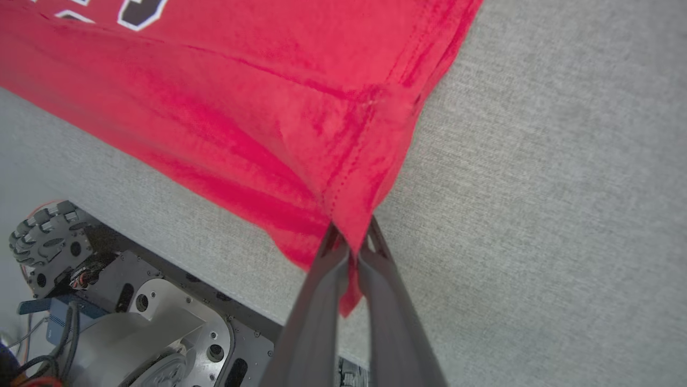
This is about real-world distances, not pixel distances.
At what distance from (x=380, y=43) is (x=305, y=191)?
77 millimetres

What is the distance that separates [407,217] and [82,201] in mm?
230

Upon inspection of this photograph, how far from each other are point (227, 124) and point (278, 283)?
9.1cm

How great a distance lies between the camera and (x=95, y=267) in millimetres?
442

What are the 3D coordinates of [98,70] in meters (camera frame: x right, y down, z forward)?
(-0.143, -0.073, 0.148)

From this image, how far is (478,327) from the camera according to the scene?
0.127 m

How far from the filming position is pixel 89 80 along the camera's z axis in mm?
151

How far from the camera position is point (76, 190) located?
0.185 meters

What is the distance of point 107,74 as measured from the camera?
0.147 m

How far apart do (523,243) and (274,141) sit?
0.124m

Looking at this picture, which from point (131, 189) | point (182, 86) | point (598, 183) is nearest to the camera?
point (598, 183)

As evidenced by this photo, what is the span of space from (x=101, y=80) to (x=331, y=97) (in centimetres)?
14.2

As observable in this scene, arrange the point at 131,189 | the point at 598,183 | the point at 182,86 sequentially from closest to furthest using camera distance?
the point at 598,183, the point at 182,86, the point at 131,189

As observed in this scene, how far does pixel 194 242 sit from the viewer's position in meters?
0.162

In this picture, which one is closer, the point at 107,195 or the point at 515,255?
the point at 515,255

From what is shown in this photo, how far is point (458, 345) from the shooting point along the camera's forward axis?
131mm

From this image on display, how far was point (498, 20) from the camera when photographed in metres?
0.111

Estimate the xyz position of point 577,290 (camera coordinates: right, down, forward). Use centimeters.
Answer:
(10.6, 4.3, 11.4)

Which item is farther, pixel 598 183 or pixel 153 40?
pixel 153 40

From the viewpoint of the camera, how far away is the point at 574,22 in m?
0.105

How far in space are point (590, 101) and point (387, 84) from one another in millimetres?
86

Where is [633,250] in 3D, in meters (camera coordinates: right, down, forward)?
(0.127, 0.025, 0.107)
